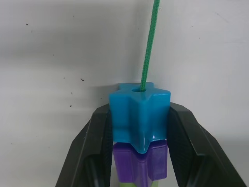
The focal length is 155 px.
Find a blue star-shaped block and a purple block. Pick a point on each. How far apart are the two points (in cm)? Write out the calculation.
Blue star-shaped block: pixel (139, 113), depth ≈ 7.6 cm
Purple block: pixel (141, 163), depth ≈ 9.0 cm
Difference across the image ≈ 3.1 cm
Depth difference = 9.0 - 7.6 = 1.4 cm
Straight-line distance = √(difference across the image² + depth difference²) = √(3.1² + 1.4²) = 3.4 cm
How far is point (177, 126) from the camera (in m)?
0.071
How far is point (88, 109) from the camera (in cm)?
11.0
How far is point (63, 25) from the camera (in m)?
0.088
